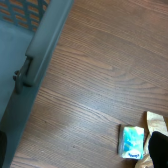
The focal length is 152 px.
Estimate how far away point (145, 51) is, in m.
0.42
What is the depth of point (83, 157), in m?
0.37
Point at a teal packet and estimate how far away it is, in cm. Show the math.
Location: (132, 141)
Endpoints: (129, 158), (132, 126)
Span in pixels = √((132 - 129)² + (158 - 126)²) = 32 px
Real span ≈ 7.4 cm
Distance = focal length · real span / span in pixels = 152 · 7.4 / 32 = 35.1 cm
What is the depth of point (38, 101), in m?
0.37
